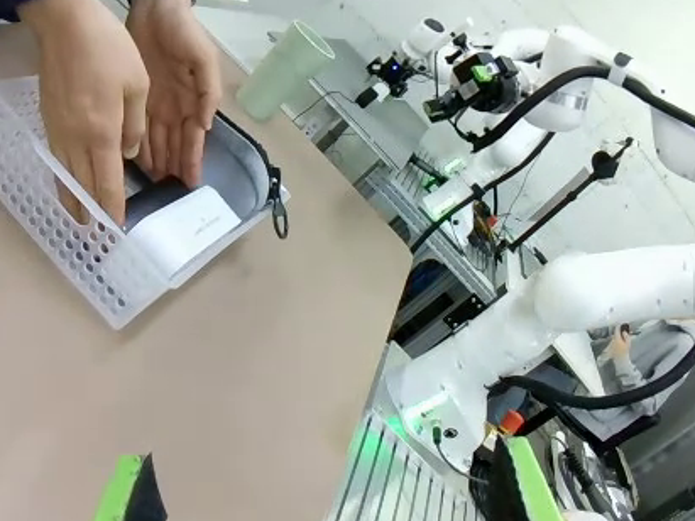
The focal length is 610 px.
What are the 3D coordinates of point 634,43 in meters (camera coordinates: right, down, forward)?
(1.415, -1.044, 2.635)

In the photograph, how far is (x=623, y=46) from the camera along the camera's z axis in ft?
8.71

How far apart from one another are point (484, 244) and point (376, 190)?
0.44 meters

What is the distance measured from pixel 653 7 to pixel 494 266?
1.69m

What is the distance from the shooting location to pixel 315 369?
0.63m

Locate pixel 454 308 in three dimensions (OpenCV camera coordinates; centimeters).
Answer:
(38.7, 17.2, 219.1)

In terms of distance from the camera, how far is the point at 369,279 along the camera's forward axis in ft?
2.91

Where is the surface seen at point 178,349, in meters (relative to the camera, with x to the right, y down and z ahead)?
(-0.140, 0.074, 0.493)

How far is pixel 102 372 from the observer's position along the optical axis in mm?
412

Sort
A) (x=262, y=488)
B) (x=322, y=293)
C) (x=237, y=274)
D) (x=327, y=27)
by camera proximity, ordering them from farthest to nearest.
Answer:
1. (x=327, y=27)
2. (x=322, y=293)
3. (x=237, y=274)
4. (x=262, y=488)

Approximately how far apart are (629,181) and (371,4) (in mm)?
1541

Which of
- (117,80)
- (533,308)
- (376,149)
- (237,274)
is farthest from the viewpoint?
(376,149)

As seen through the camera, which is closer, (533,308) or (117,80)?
(117,80)

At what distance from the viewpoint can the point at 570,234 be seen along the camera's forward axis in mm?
2951

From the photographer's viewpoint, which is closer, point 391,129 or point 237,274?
point 237,274

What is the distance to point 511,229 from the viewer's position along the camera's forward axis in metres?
2.49

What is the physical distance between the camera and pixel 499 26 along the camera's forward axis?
9.088 feet

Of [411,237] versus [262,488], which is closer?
[262,488]

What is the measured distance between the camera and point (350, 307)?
2.588 ft

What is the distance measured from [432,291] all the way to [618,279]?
1419 millimetres

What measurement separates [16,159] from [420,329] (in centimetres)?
195.9

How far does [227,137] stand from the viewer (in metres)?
0.61

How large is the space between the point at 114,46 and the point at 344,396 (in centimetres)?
42.1
